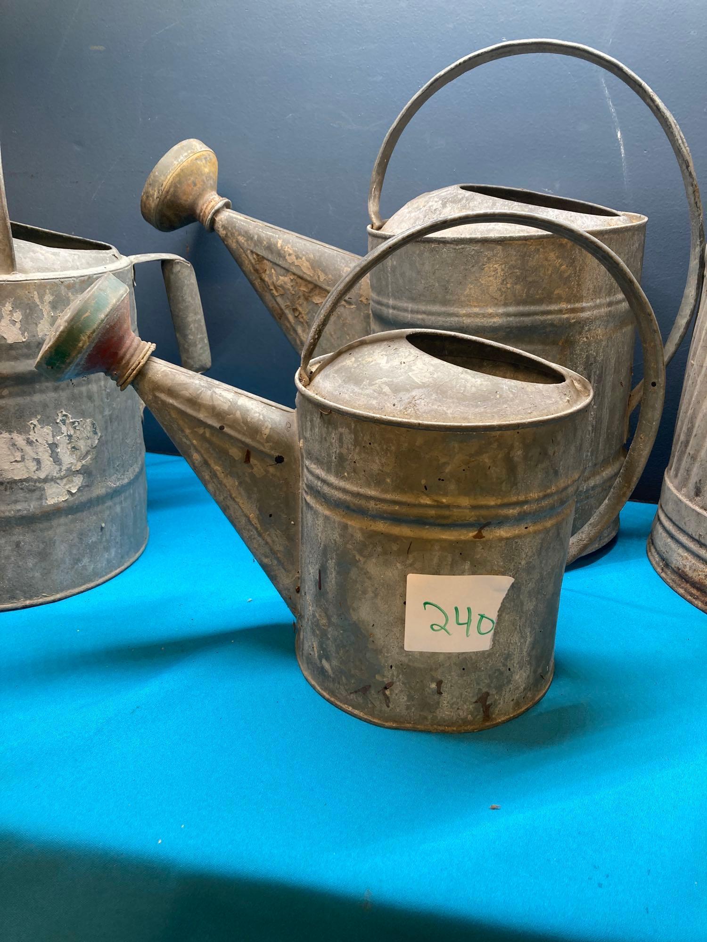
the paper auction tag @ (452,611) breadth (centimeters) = 7
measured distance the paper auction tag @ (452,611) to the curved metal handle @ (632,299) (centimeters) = 26
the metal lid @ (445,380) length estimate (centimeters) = 21
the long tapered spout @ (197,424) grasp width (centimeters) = 7
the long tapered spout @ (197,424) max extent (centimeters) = 30
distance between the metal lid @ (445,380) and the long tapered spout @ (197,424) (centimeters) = 21
